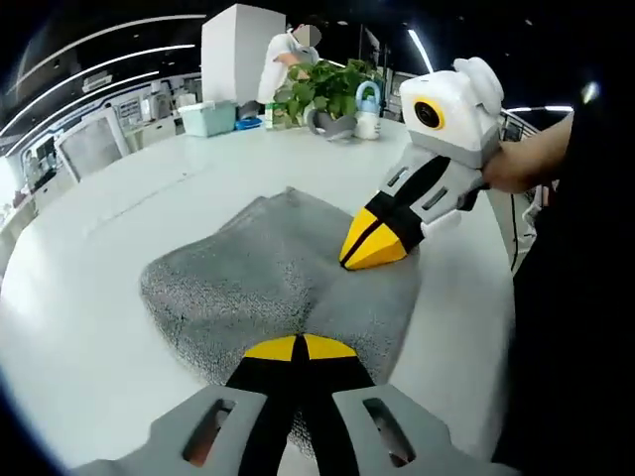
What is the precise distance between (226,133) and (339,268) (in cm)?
72.4

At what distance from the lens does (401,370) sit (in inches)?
4.57

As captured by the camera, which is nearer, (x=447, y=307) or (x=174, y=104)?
(x=447, y=307)

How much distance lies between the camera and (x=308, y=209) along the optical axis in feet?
0.750

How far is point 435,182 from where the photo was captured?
0.143 meters

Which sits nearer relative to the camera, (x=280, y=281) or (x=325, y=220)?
(x=280, y=281)

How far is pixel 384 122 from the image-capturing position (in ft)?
3.720

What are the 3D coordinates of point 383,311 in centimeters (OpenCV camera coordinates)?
(5.6, 5.2, 14.2)

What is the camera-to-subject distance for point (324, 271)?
0.164m

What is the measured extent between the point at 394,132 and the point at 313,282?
0.987m

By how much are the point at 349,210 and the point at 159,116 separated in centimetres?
340.8

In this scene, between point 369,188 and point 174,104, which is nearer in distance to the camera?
point 369,188

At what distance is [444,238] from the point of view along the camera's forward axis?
0.237m

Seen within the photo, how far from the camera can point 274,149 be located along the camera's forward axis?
0.479 meters

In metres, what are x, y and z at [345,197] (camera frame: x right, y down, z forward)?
(0.055, -0.063, 0.297)

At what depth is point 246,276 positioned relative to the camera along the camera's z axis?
5.51 inches

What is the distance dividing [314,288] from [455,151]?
14.8cm
